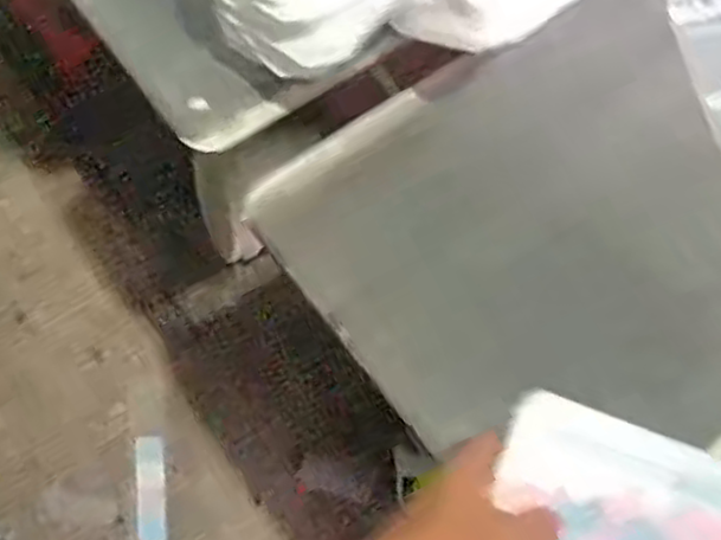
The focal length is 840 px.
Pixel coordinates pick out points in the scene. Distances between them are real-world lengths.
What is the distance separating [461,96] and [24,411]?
108.0 cm

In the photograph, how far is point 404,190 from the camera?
776 mm

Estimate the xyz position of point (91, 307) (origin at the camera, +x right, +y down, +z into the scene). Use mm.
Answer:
(-522, 72, 1573)

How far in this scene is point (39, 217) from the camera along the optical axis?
1611 millimetres

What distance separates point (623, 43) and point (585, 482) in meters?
0.467

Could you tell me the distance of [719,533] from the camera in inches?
21.22

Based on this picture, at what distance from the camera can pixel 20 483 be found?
4.707 ft

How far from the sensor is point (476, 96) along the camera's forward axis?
2.632ft

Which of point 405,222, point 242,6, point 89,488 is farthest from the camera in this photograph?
point 89,488

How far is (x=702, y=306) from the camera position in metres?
0.798

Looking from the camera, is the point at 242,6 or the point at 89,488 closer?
the point at 242,6

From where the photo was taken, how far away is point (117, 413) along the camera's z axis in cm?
149.4

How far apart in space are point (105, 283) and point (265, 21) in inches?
40.98

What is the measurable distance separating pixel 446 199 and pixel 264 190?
16.9cm

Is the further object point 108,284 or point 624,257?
point 108,284

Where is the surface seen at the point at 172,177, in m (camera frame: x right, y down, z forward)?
(-0.378, -0.185, 1.637)

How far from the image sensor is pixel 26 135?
1.642 metres

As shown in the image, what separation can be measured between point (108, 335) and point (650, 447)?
3.932 ft

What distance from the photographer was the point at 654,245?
80.7cm

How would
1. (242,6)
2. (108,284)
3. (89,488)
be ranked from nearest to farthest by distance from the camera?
(242,6) → (89,488) → (108,284)

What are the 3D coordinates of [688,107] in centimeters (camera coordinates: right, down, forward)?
(30.0, -15.3, 84.4)

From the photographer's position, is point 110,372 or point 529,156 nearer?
point 529,156

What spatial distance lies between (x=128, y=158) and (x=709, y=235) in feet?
3.746
